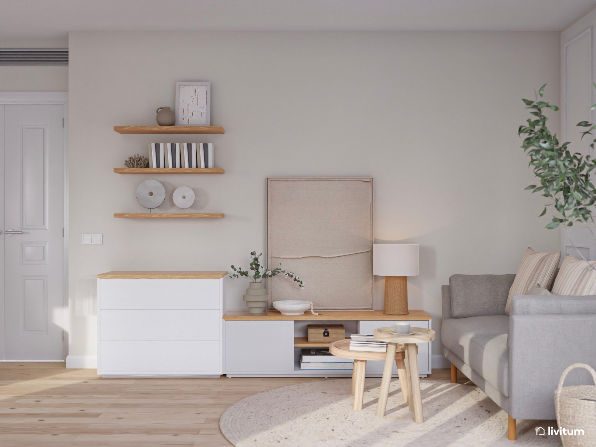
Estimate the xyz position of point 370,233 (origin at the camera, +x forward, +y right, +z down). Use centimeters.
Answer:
(399, 58, 8)

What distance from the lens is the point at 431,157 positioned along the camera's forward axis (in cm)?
405

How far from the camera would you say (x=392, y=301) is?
12.5 ft

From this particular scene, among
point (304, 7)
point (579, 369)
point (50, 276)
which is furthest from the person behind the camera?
point (50, 276)

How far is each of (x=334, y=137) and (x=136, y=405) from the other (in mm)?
2456

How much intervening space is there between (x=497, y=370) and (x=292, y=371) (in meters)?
1.61

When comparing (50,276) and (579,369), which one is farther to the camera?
(50,276)

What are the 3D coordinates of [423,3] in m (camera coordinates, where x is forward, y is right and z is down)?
(3.51, 0.89, -1.56)

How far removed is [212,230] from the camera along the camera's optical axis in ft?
13.3

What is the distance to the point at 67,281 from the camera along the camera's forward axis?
13.9ft

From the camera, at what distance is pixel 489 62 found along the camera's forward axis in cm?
405

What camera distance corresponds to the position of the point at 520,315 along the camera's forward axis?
2.40m

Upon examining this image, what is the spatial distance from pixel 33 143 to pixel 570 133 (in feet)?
14.5

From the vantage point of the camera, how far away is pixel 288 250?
4004 mm

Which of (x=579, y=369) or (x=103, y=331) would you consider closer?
(x=579, y=369)

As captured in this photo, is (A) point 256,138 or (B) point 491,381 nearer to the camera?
(B) point 491,381

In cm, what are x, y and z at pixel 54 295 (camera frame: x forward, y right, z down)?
(426, -209, 62)

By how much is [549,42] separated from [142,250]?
373cm

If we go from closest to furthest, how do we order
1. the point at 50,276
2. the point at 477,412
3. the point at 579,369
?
the point at 579,369
the point at 477,412
the point at 50,276

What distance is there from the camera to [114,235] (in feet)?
13.3

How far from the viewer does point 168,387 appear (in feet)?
11.4

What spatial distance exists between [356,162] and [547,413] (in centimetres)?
231

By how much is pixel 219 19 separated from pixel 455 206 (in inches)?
93.7
